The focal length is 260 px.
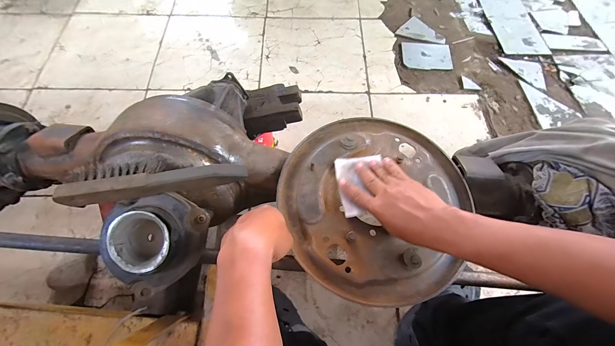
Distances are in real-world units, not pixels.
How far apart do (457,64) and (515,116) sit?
0.28 meters

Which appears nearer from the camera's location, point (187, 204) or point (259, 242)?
point (259, 242)

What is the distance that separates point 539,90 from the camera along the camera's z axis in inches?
36.10

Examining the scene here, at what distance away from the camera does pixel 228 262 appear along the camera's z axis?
239 millimetres

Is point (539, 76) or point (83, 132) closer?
point (83, 132)

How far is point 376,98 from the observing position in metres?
0.92

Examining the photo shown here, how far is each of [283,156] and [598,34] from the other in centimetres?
144.4

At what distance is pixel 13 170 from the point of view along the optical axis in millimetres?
429

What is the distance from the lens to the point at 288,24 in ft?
3.35

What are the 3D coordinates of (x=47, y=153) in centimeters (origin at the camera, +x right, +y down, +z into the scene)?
(-42.8, -3.2, 42.5)

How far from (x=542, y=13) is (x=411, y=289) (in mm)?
1360

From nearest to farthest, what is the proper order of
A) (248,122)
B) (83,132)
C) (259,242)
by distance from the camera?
(259,242) → (83,132) → (248,122)

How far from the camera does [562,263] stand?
23.2cm

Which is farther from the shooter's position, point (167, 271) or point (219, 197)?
point (219, 197)

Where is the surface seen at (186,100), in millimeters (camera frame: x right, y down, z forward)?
(-192, -116, 412)

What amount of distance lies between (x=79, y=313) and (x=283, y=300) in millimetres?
411

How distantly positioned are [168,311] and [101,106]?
0.70 m

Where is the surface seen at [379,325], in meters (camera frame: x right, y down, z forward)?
(0.177, 0.375, 0.634)

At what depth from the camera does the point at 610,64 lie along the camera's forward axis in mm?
963

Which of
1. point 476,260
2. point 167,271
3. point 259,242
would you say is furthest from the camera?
point 167,271

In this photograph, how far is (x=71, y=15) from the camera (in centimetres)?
95.6

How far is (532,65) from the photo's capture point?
3.165 ft

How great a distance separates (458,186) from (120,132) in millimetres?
524
